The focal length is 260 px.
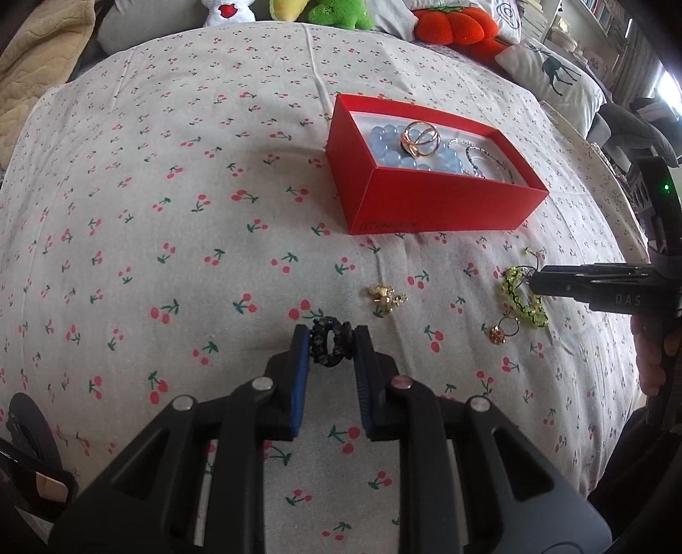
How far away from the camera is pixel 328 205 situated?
174 mm

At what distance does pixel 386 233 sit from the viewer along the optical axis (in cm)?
17.5

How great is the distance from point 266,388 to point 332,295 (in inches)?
2.98

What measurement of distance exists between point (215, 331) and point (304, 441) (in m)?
0.070

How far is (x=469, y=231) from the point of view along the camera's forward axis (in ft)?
0.629

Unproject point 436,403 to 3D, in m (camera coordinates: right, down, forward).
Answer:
(0.032, 0.040, 0.067)

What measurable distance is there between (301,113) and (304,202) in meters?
0.116

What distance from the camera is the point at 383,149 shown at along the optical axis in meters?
0.159

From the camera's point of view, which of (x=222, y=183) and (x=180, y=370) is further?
(x=222, y=183)

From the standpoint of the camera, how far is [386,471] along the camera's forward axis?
0.098 meters

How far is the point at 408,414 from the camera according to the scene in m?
0.065

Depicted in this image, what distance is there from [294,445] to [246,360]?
48 mm

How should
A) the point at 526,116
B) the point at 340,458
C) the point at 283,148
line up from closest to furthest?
the point at 340,458, the point at 283,148, the point at 526,116

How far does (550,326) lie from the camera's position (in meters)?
0.156

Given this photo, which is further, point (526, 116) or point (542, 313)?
point (526, 116)

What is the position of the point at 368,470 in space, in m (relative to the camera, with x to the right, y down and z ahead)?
(0.019, 0.097, 0.098)

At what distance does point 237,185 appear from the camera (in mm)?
166

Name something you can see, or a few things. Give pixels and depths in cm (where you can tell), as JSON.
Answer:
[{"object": "pale blue bead bracelet", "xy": [394, 149]}, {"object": "red cardboard box", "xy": [443, 204], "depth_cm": 15.7}, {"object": "black beaded ring", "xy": [330, 346]}, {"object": "thin clear-bead strand", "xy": [481, 160]}]
